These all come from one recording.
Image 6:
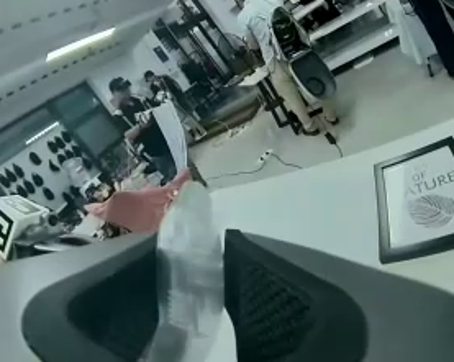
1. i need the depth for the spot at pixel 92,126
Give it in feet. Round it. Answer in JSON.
{"result_ft": 15}
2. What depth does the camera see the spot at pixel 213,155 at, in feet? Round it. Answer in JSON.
{"result_ft": 13}
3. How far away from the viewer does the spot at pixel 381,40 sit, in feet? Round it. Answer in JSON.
{"result_ft": 8}
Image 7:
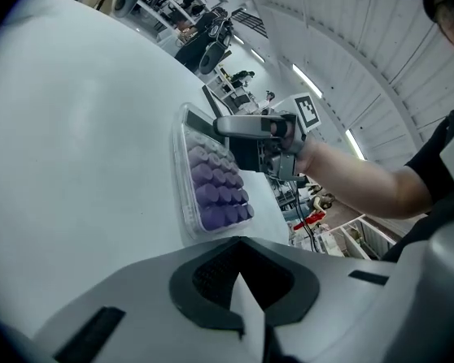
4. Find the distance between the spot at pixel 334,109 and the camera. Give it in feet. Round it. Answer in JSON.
{"result_ft": 8}
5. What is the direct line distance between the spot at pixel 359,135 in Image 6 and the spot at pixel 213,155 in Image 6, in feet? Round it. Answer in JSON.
{"result_ft": 8}
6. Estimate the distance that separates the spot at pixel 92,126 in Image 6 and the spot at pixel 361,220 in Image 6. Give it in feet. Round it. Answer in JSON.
{"result_ft": 17}
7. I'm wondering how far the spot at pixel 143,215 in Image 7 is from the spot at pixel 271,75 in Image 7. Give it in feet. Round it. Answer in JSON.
{"result_ft": 19}
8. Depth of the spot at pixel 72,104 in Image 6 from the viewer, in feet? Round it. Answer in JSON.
{"result_ft": 14}
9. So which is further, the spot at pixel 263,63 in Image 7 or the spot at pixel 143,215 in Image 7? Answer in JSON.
{"result": "spot at pixel 263,63 in Image 7"}
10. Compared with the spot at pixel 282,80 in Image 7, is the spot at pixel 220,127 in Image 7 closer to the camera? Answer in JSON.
{"result": true}
